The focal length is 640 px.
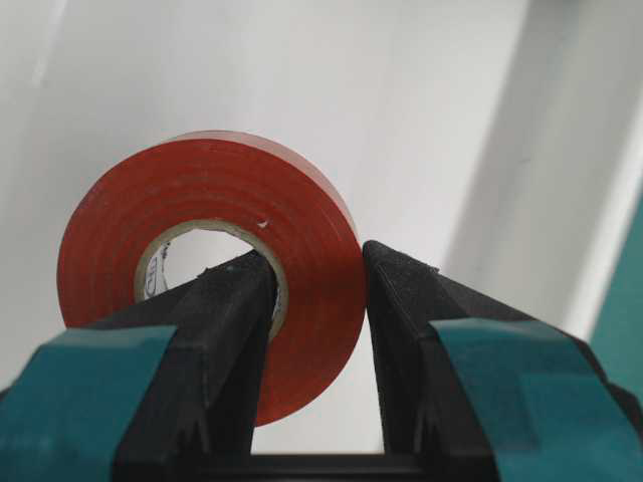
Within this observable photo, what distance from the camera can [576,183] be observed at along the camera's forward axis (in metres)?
0.209

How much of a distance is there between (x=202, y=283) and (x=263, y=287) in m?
0.014

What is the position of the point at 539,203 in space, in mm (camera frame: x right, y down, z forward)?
(79, -12, 223)

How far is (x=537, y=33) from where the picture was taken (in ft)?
0.757

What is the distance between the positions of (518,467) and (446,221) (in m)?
0.172

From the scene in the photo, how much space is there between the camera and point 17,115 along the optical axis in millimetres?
230

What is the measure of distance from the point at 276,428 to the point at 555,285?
0.113m

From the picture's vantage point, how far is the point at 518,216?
0.230 meters

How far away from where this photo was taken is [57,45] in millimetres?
232

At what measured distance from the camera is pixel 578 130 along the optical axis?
215 mm

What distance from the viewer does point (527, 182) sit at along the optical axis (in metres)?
0.230

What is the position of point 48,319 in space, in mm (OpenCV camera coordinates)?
(-98, 31, 238)

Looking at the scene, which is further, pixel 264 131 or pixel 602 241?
pixel 264 131

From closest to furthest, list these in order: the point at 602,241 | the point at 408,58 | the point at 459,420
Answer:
1. the point at 459,420
2. the point at 602,241
3. the point at 408,58

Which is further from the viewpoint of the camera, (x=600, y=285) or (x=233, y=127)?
(x=233, y=127)

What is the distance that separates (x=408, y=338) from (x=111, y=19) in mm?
186

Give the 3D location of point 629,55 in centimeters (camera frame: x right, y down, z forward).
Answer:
(10.2, -5.8, 20.3)

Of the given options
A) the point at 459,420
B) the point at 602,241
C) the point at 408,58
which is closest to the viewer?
the point at 459,420

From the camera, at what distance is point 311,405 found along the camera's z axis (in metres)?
0.240

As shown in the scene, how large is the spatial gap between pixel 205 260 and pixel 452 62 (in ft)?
0.376

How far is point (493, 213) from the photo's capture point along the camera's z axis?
9.24 inches

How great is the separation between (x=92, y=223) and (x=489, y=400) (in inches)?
3.55

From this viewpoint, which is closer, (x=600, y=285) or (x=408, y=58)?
(x=600, y=285)
